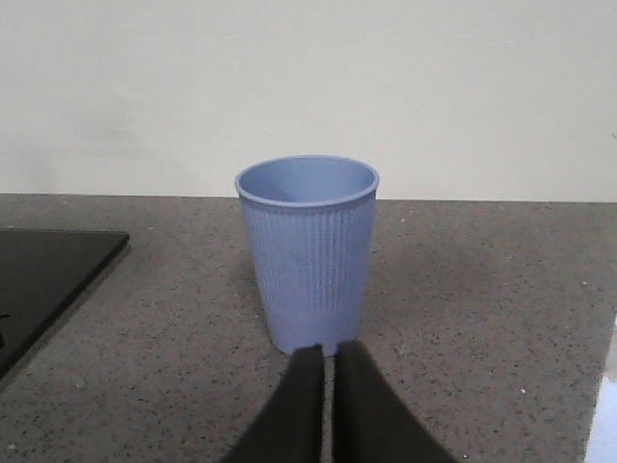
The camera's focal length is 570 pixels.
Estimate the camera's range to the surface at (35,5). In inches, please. Maybe 21.2 inches.
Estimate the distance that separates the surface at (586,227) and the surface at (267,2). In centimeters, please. 34.3 centimeters or so.
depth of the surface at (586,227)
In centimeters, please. The camera is 49.7 centimeters from the surface at (586,227).
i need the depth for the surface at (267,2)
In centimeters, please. Its depth is about 51.2 centimeters.
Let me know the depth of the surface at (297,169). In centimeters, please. Depth: 36.4 centimeters.
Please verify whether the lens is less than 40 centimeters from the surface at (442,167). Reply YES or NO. NO.
